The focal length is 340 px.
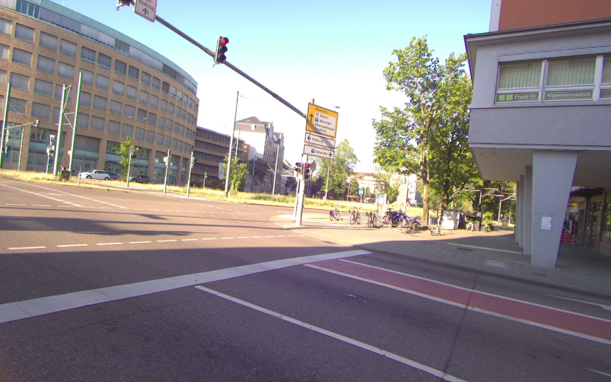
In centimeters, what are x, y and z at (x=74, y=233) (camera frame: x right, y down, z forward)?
(-522, 92, 755)

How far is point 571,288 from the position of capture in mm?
9141

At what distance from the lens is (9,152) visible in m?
50.0

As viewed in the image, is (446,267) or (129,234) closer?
(129,234)

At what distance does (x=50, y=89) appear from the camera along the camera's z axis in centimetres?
5269

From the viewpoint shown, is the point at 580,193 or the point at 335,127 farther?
the point at 580,193

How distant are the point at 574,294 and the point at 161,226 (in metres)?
11.6

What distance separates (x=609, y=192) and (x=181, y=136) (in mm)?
76413

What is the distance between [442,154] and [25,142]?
5885 cm

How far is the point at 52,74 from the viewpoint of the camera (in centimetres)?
5260

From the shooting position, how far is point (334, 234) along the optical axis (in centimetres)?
1524

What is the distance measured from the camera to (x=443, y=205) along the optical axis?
34.4m

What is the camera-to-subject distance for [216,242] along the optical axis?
886cm

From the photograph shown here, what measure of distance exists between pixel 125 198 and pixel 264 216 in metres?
7.92

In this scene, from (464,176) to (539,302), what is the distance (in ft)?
90.3

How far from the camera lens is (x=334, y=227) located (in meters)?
19.0

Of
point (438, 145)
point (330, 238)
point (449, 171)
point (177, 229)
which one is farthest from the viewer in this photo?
point (449, 171)

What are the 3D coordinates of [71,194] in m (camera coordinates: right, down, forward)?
(-11.81, 0.16, 16.89)

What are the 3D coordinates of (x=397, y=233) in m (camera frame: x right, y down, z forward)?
(5.72, 2.56, 21.04)

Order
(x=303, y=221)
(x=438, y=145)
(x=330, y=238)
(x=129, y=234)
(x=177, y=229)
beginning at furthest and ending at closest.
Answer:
(x=438, y=145), (x=303, y=221), (x=330, y=238), (x=177, y=229), (x=129, y=234)

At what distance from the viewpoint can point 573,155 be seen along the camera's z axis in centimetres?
1186

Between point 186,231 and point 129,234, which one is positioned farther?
point 186,231

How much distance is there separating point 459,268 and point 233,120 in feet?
102
